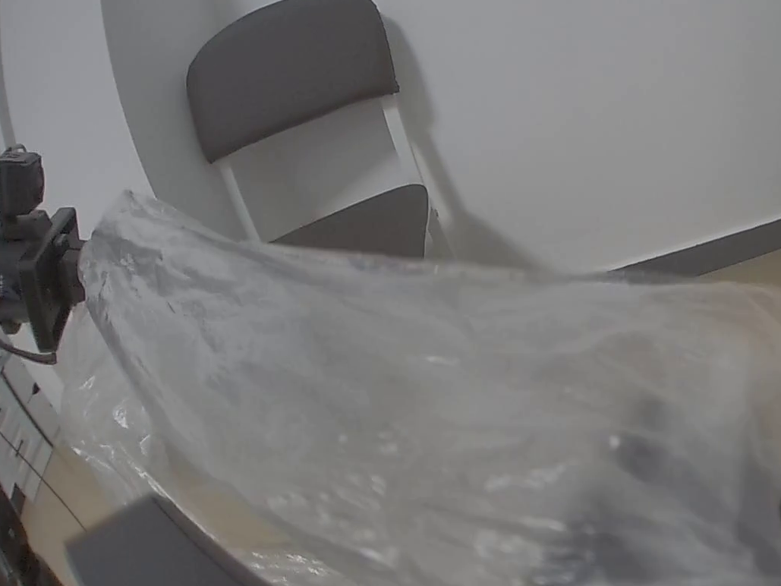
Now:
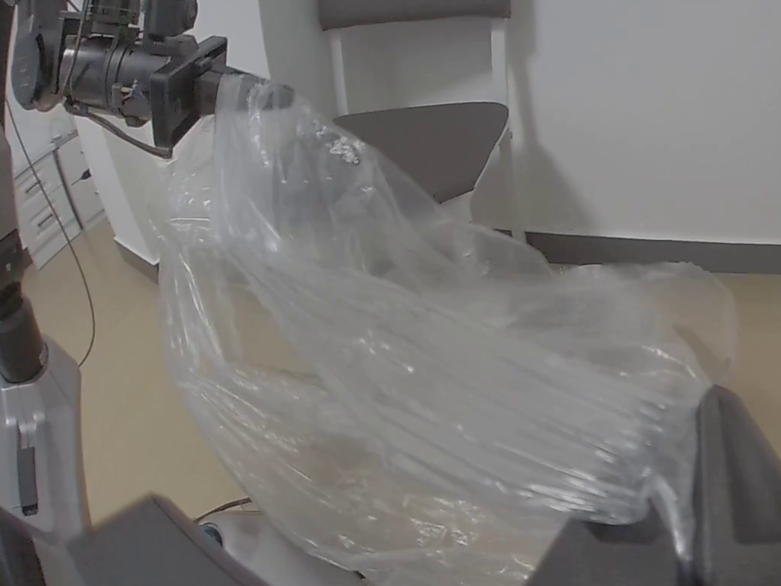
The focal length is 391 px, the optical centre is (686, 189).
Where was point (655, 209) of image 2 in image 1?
[604, 238]
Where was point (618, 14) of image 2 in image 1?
[510, 55]
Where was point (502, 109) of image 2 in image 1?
[419, 189]
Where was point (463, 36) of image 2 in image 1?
[356, 124]
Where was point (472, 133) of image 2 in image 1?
[397, 225]
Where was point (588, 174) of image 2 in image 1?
[527, 226]
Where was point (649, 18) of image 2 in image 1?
[542, 51]
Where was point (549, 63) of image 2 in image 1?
[452, 126]
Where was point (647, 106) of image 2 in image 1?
[566, 140]
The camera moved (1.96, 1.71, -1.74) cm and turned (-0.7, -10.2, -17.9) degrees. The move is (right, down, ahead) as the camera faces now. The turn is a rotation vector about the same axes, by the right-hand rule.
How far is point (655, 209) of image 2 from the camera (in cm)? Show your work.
In image 1: (604, 238)
Lens distortion: small
Corrected for the turn = (604, 238) rotated by (0.7, 10.2, 17.9) degrees = (664, 216)
Disparity in x = 664 − 655 = 9 px, too small to triangulate
Depth ≈ 89.0 cm
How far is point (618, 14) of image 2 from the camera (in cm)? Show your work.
In image 1: (510, 55)
Lens distortion: too large to triangulate
Depth ≈ 69.8 cm
